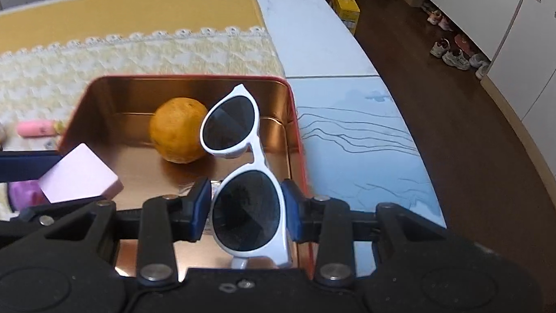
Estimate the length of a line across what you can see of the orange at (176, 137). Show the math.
Actual span ≈ 5.3 cm
Edges: (176, 163), (178, 97)
Span in pixels = √((178 - 176)² + (163 - 97)²) = 66 px
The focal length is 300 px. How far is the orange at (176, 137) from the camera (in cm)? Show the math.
Depth = focal length · actual span / span in pixels = 300 · 5.3 / 66 = 24.1 cm
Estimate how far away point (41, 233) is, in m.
0.06
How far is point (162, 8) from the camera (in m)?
0.47
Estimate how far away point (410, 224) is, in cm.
7.5
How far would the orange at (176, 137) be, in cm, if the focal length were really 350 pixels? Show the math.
Depth = focal length · actual span / span in pixels = 350 · 5.3 / 66 = 28.1 cm
